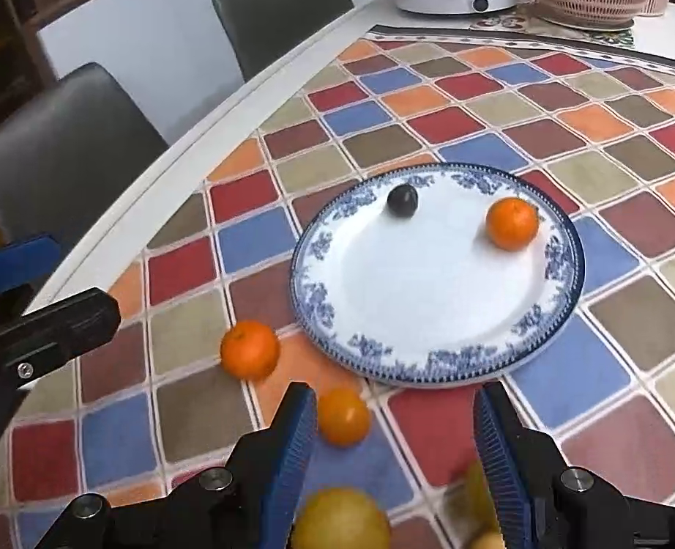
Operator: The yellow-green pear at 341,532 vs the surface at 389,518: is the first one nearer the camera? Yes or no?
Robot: yes
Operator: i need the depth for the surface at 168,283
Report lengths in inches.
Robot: 15.2 inches
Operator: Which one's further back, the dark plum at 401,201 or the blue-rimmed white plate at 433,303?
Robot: the dark plum
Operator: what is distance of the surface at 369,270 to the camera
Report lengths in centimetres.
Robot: 33.8 centimetres
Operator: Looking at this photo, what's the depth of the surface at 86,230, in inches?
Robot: 30.8 inches
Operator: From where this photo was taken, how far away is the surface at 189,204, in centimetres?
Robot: 46.0 centimetres
